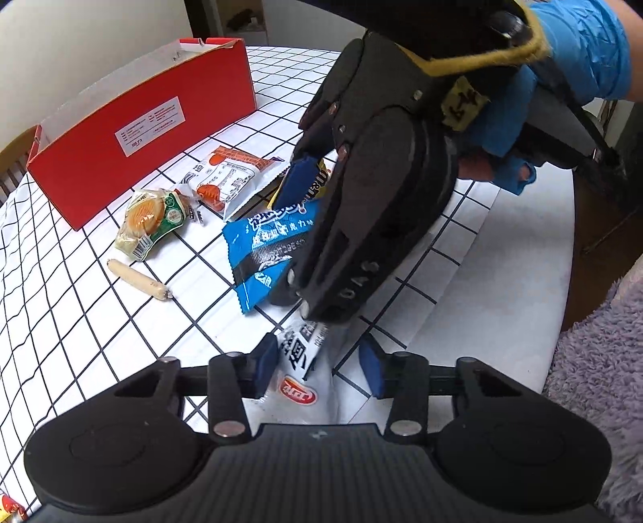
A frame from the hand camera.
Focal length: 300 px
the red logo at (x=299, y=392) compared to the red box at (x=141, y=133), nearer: red logo
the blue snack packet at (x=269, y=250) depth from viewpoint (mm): 194
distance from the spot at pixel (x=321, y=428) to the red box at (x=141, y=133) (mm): 330
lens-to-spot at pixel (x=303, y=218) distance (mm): 201
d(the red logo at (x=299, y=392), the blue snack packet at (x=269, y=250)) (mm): 97
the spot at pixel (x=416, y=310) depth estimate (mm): 190
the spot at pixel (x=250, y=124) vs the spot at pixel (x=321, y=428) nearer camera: spot at pixel (x=321, y=428)
